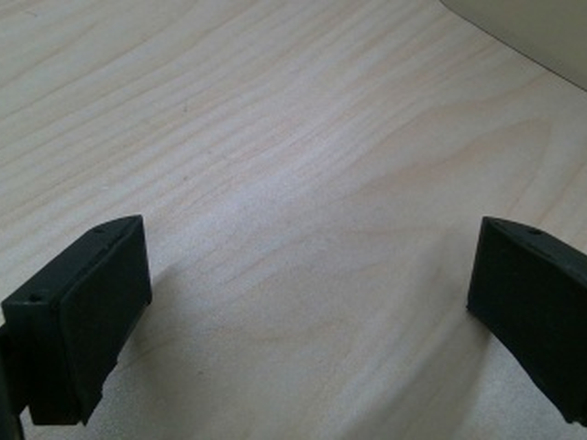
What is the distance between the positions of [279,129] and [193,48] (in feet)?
0.168

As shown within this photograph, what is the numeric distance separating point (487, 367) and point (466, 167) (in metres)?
0.063

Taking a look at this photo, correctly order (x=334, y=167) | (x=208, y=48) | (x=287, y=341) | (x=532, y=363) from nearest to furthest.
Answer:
(x=532, y=363), (x=287, y=341), (x=334, y=167), (x=208, y=48)

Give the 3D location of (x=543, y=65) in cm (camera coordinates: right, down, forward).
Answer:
(9.8, -6.1, 15.9)

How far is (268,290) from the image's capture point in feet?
0.365

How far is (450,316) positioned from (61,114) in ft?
0.458

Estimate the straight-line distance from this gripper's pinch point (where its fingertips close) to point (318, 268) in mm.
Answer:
8

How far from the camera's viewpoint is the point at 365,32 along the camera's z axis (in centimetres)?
16.2

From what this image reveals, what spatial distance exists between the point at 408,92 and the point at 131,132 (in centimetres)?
10.0

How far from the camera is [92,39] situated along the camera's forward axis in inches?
5.91

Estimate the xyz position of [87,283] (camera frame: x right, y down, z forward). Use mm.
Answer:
(-35, 11, 65)

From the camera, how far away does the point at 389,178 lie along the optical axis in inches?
5.13

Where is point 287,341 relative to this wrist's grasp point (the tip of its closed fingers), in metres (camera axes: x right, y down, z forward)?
(-0.007, 0.026, -0.007)

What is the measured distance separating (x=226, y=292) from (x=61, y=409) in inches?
2.06

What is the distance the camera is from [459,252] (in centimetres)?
12.1

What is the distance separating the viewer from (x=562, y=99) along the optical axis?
0.152 m

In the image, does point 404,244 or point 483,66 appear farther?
point 483,66

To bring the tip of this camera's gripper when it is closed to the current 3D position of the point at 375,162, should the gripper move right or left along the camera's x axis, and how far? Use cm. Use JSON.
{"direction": "right", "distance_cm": 2.1}

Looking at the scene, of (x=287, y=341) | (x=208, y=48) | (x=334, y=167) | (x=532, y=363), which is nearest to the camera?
(x=532, y=363)

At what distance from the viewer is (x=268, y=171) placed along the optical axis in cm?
12.8

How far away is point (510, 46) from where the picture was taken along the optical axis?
0.536ft

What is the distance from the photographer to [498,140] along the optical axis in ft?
0.462

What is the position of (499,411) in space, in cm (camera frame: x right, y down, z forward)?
(5.2, 4.9, 10.3)

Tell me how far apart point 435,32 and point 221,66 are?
0.089 metres

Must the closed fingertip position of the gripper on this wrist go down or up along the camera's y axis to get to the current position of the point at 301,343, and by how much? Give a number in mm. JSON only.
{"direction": "down", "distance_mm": 27}

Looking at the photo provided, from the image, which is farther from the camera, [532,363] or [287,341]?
[287,341]

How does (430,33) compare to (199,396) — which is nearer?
(199,396)
